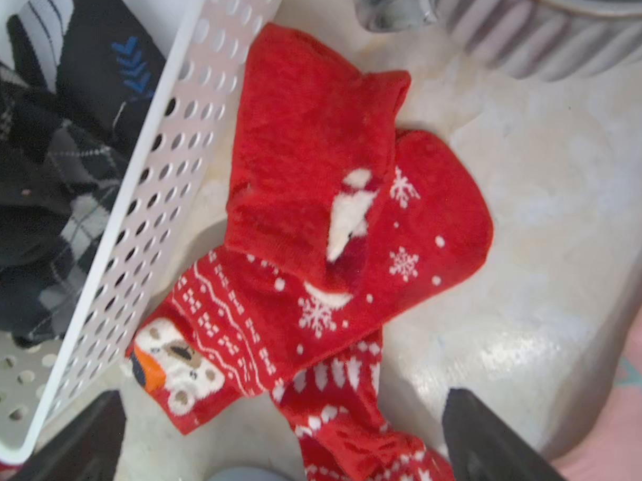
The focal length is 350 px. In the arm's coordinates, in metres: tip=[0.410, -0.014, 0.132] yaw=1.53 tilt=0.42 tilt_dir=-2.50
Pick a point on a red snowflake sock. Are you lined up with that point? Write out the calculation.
Red snowflake sock: at (358, 455)
Going straight down, the gripper lands at: (331, 290)
Gap right in the image ≈ 0.014 m
Gap up in the image ≈ -0.089 m
Image right, in the arm's axes = (cos(yaw), sin(yaw)) = (cos(1.53), sin(1.53)) = (0.041, 0.999)
Image up, in the arm's axes = (-sin(yaw), cos(yaw)) = (-0.999, 0.041)
Move = gap right * image right + gap up * image up = 0.014 * (0.041, 0.999) + (-0.089) * (-0.999, 0.041) = (0.089, 0.010) m
New position = tip + move = (0.410, -0.014) + (0.089, 0.010) = (0.499, -0.004) m
Distance to move = sqrt(0.089^2 + 0.010^2) = 0.090 m
Lined up (within 0.02 m)? 0.090 >= 0.02, so no
